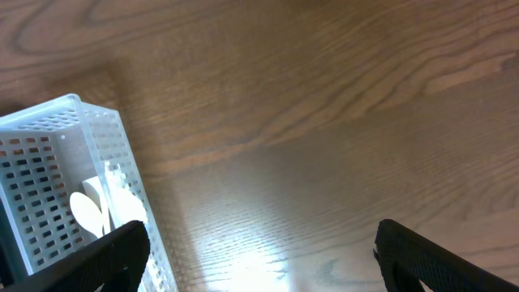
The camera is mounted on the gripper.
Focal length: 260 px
Relative to the end effector, the white basket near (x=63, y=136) falls on the left.
Projected onto the approach axis, the distance from the fingertips to the white basket comes to 27 cm.
